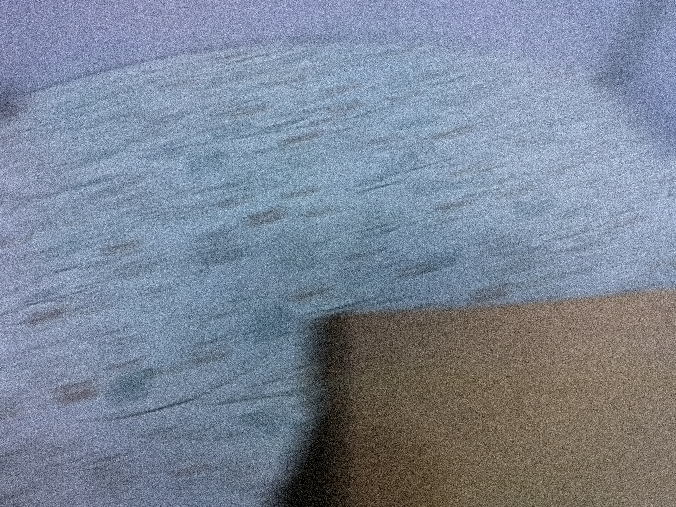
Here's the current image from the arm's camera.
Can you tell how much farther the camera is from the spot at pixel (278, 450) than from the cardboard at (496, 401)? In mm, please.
157 mm more distance.
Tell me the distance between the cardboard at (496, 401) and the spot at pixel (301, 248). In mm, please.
Around 245 mm.
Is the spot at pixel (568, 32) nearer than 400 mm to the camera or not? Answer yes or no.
No.
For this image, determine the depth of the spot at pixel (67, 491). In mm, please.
The spot at pixel (67, 491) sits about 163 mm away.
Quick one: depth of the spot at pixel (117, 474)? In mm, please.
Maybe 178 mm.
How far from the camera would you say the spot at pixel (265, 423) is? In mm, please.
Estimated at 212 mm.
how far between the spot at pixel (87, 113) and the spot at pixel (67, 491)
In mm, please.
Approximately 421 mm.
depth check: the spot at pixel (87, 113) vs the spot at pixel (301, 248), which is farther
I'd go with the spot at pixel (87, 113).
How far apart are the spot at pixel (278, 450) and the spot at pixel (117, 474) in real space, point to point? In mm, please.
Close to 115 mm.
